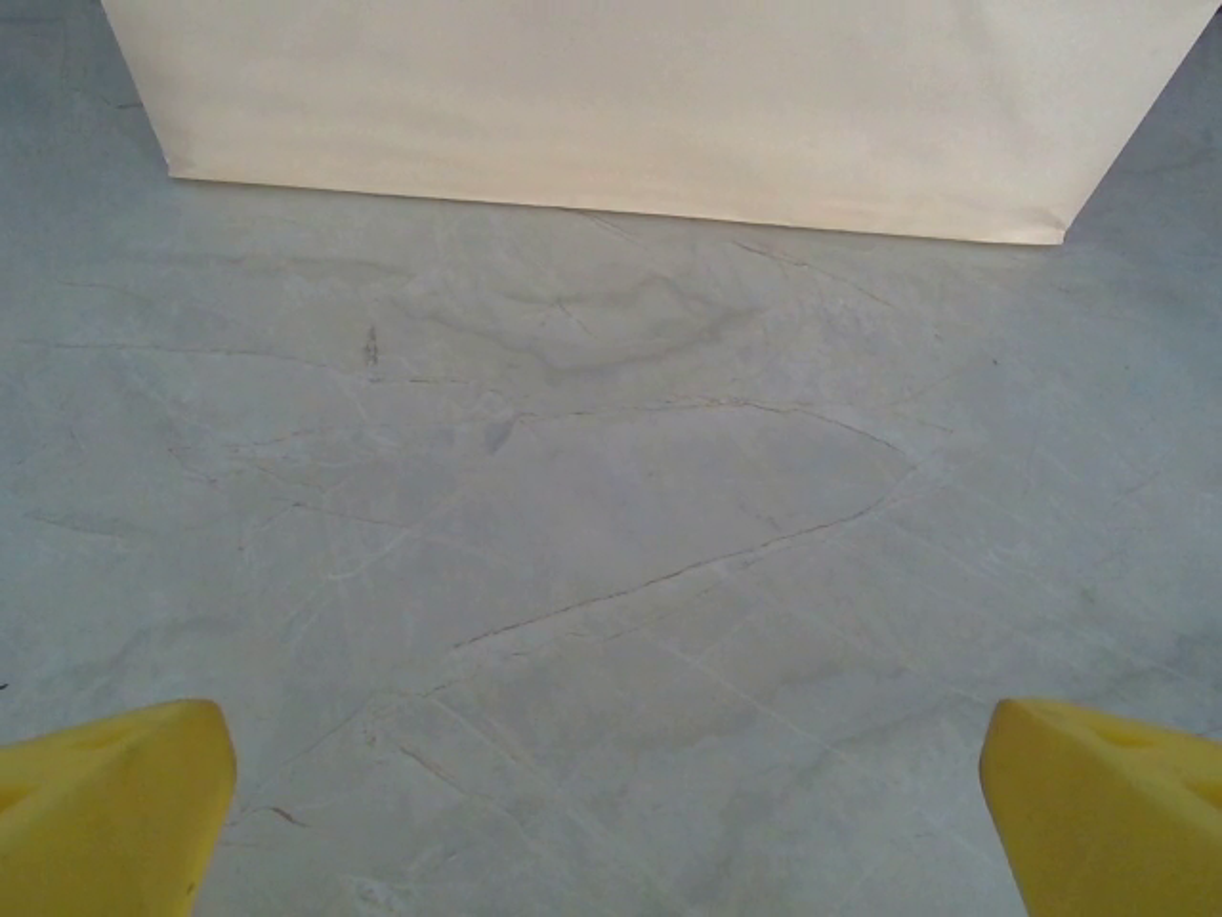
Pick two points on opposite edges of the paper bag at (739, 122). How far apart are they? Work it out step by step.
Actual size: about 27.6 cm
Edges: (151, 122), (1137, 122)
Size in the image = 1137 - 151 = 986 px
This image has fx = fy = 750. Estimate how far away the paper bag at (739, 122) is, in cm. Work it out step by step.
Distance from the camera = focal length * actual size / size in the image = 750 * 27.6 / 986 = 21.0 cm
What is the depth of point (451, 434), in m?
0.176
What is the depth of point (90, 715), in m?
0.131
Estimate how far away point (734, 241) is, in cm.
22.9
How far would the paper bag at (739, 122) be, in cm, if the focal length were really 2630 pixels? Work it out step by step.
Distance from the camera = focal length * actual size / size in the image = 2630 * 27.6 / 986 = 73.6 cm
